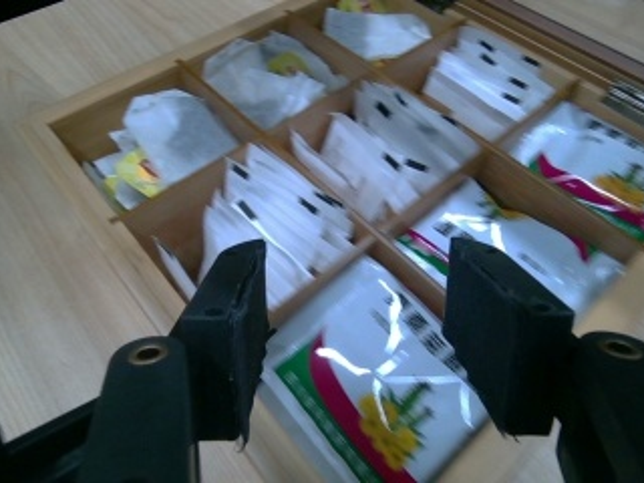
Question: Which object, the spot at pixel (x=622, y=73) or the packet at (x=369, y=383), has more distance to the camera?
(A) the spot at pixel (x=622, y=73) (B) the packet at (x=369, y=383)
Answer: (A)

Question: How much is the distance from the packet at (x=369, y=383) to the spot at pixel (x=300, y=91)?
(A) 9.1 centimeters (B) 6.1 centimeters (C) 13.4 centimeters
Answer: (C)

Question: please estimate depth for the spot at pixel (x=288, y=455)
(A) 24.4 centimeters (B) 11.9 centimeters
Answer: (B)

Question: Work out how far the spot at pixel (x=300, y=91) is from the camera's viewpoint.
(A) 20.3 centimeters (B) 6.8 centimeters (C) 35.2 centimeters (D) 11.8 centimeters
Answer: (A)

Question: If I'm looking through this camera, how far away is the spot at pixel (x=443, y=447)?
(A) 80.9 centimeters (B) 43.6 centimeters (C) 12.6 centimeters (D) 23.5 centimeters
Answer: (C)

